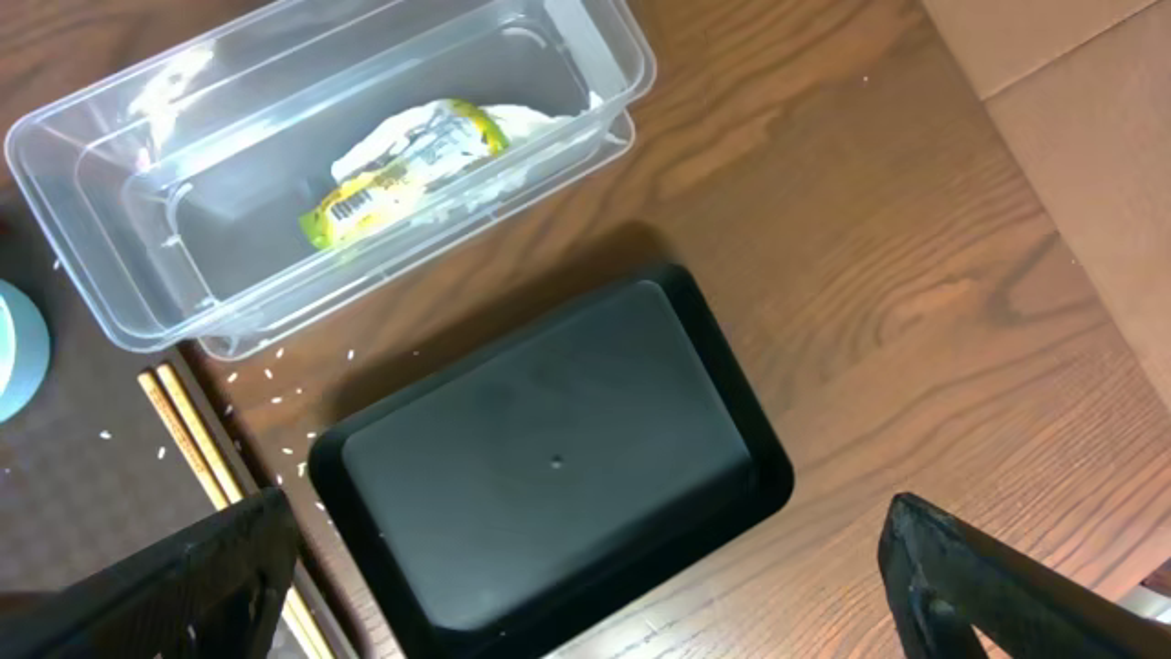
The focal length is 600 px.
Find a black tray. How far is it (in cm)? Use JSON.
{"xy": [562, 467], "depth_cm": 40.8}
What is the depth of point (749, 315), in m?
0.437
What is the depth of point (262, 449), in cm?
38.6
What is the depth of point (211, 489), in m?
0.375
